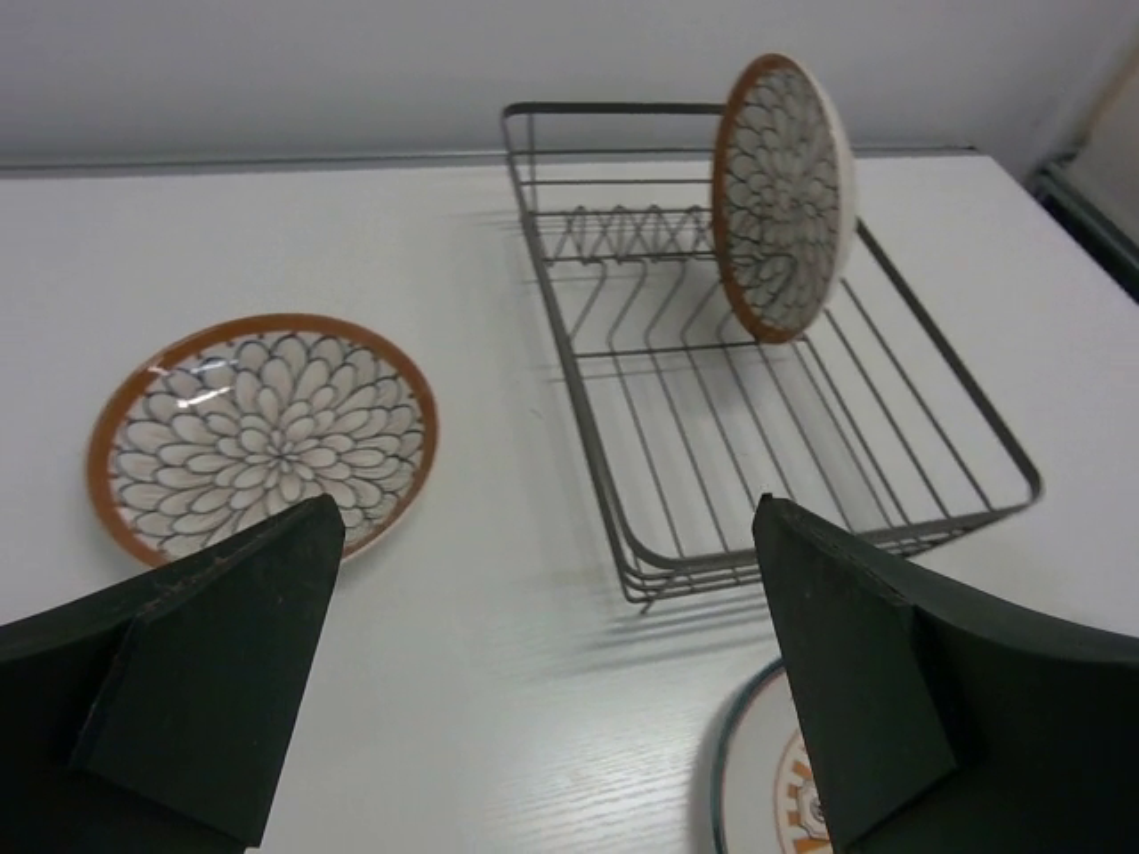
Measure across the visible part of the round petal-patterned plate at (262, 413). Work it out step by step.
Physical span ≈ 20.4 cm
Edges: (89, 445), (436, 429)
Apparent span = √((436 − 89)² + (445 − 429)²) = 347 px
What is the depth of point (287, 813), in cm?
34.5
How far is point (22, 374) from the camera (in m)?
0.476
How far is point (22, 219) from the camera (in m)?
0.565
